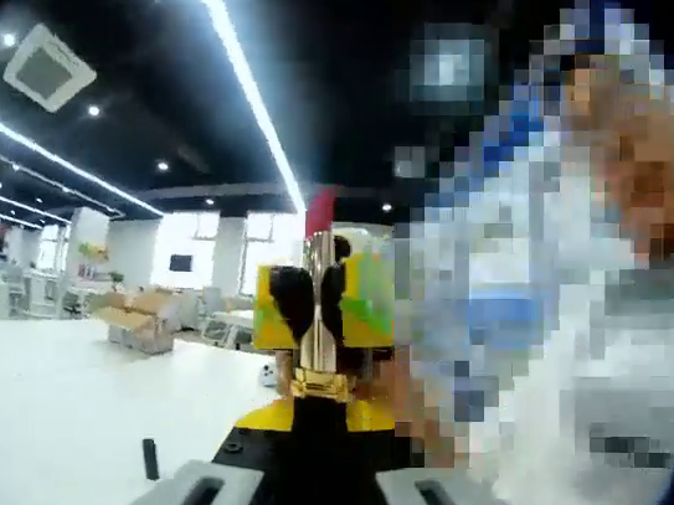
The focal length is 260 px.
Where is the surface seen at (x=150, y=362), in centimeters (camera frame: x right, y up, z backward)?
(-52.0, -30.1, -54.7)

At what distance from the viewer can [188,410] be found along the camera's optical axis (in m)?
0.361

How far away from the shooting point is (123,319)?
57.6 centimetres

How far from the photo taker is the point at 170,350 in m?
0.714

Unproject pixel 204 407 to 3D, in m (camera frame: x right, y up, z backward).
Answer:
(-0.252, -0.294, -0.388)

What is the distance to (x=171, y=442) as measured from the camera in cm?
24.6

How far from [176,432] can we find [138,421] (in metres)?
0.076

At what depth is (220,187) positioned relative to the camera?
452.1 centimetres

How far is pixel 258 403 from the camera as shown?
45.9 centimetres

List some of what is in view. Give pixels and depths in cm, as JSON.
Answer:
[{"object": "small black cap", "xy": [150, 458], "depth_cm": 15.9}]

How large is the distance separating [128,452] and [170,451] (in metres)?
0.065

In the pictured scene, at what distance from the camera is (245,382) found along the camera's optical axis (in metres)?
0.572

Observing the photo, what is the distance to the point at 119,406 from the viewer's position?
0.280 metres
